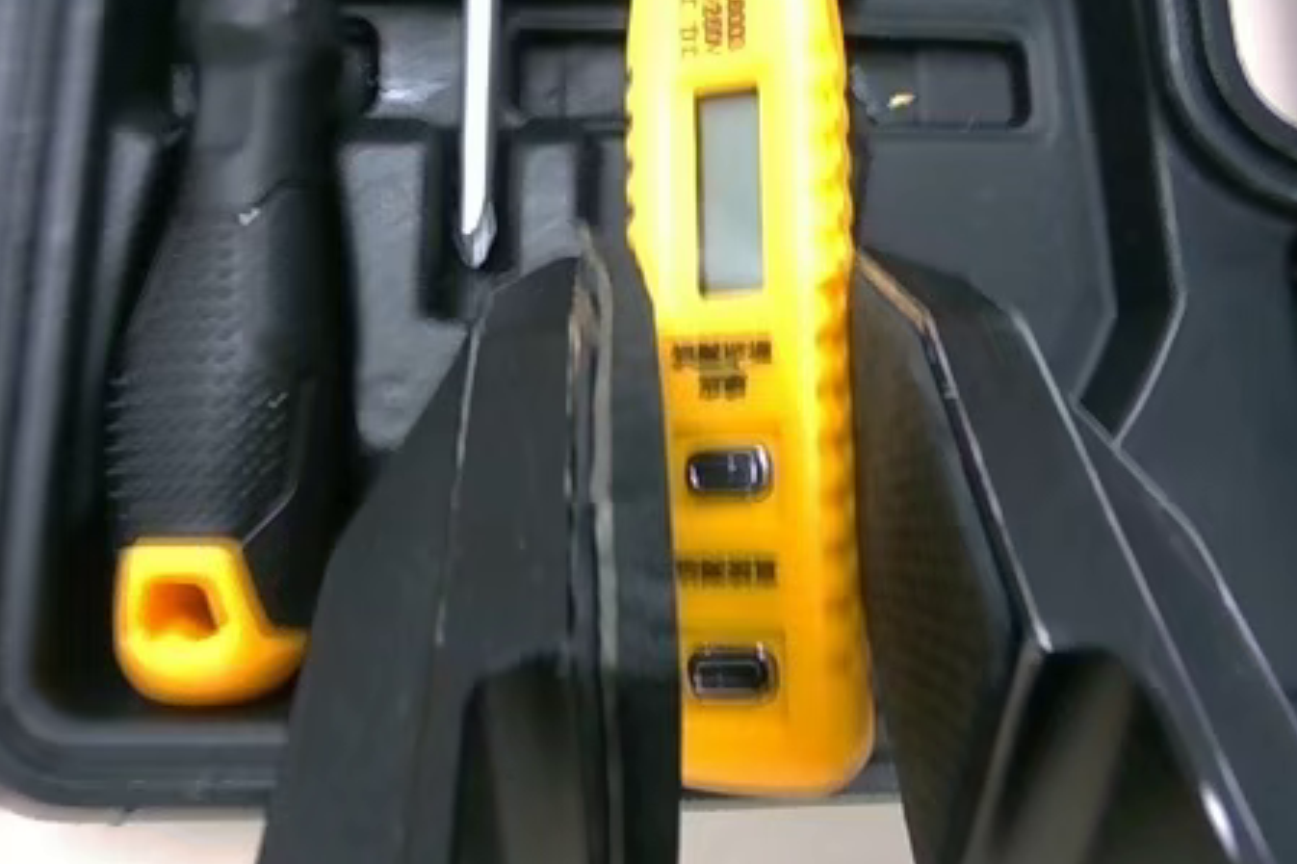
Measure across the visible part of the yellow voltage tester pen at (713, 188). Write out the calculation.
Physical size ≈ 1.9 cm
Edge pixels: (625, 192), (853, 184)
Size in pixels = sqrt((853 - 625)^2 + (192 - 184)^2) = 228 px
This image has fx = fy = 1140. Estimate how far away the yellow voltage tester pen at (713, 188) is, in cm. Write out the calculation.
Distance = focal length * physical size / size in pixels = 1140 * 1.9 / 228 = 9.5 cm
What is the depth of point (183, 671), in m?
0.12
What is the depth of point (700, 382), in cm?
8.7
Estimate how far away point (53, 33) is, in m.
0.14
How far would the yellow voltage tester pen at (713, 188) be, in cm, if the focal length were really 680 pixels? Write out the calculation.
Distance = focal length * physical size / size in pixels = 680 * 1.9 / 228 = 5.7 cm
